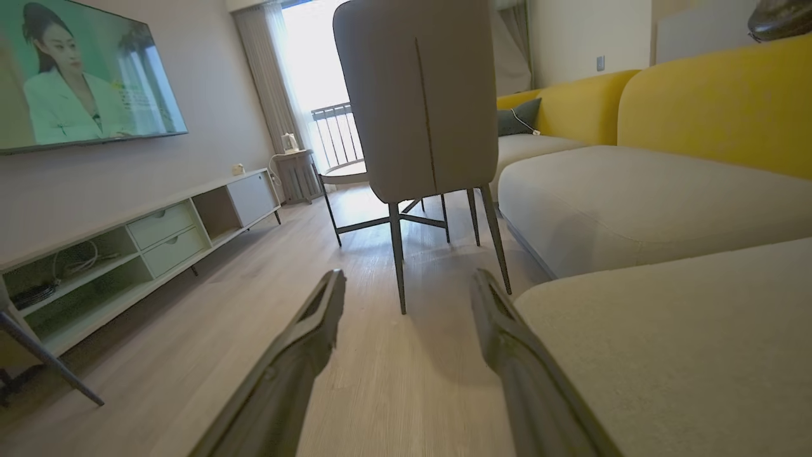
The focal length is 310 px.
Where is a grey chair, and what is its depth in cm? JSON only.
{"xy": [419, 95], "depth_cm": 84.0}
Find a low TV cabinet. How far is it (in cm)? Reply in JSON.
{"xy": [126, 240], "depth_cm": 144.4}
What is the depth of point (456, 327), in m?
0.996
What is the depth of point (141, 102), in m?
2.020
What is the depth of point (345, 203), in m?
3.177
